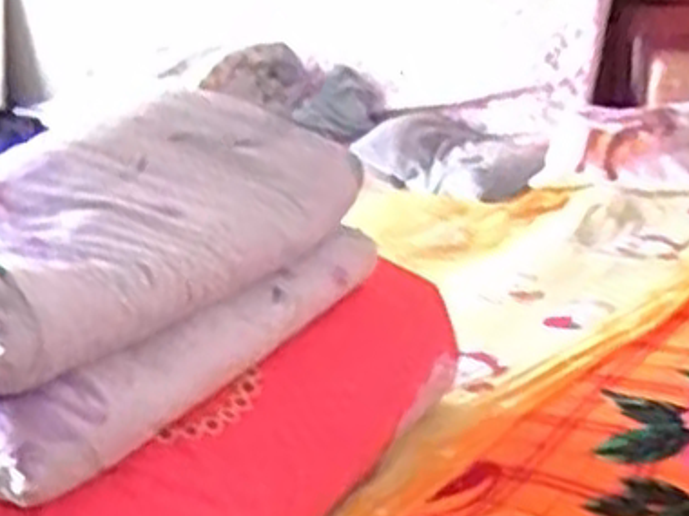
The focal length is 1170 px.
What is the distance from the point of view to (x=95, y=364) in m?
1.03

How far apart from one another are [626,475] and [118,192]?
65.6 cm

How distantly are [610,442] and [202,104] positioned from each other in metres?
0.65

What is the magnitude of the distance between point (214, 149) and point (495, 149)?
57.90 inches

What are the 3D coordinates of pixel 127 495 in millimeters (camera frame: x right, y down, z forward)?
(-195, 214, 1042)

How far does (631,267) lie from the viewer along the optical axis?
6.988ft

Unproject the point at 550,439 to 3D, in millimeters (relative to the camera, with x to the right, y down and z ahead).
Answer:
(252, 223, 1454)

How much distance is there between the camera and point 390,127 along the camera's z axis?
9.068ft

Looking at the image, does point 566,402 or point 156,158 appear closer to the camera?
point 156,158

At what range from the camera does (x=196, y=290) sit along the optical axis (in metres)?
1.12

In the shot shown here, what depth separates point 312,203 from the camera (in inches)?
51.22

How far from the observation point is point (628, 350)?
171.9 centimetres

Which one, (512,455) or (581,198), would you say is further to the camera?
(581,198)

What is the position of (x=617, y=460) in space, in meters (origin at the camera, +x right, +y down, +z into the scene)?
(0.317, 0.237, 1.383)

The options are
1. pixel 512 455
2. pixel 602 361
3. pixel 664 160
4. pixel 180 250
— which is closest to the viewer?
pixel 180 250

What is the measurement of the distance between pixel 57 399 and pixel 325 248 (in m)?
0.40

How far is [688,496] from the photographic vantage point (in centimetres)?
131.0

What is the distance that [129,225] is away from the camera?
1.12 metres

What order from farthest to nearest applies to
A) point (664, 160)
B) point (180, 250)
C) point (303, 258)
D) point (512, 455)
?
1. point (664, 160)
2. point (512, 455)
3. point (303, 258)
4. point (180, 250)

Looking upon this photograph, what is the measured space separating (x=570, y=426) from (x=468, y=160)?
1.20 meters

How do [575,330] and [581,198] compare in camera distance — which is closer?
[575,330]

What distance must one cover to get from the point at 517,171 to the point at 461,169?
12.2 centimetres

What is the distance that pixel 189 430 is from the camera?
3.763 feet
